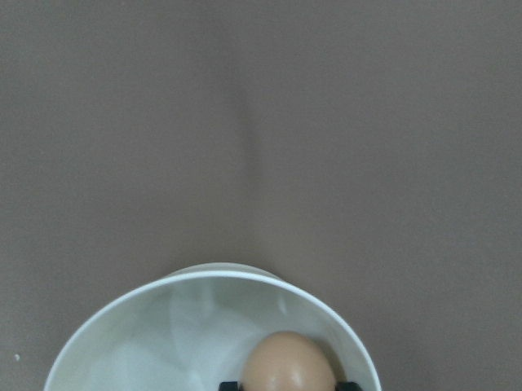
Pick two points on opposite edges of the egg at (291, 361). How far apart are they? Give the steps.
Real span ≈ 3.3 cm
Opposite edges: (246, 361), (327, 361)
Span in pixels = 327 - 246 = 81 px
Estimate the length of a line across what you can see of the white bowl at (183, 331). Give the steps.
Real span ≈ 11.2 cm
Opposite edges: (81, 327), (349, 327)
Span in pixels = 349 - 81 = 268 px
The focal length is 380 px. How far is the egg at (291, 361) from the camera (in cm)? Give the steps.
Distance from the camera = focal length × real span / span in pixels = 380 × 3.3 / 81 = 15.5 cm
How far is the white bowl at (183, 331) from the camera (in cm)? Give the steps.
Distance from the camera = focal length × real span / span in pixels = 380 × 11.2 / 268 = 15.9 cm
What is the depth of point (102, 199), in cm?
16.5
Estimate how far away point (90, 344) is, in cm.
15.2
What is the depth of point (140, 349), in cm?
16.3
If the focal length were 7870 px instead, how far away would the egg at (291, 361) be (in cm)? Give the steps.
Distance from the camera = focal length × real span / span in pixels = 7870 × 3.3 / 81 = 320.6 cm
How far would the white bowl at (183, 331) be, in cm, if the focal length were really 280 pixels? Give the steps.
Distance from the camera = focal length × real span / span in pixels = 280 × 11.2 / 268 = 11.7 cm
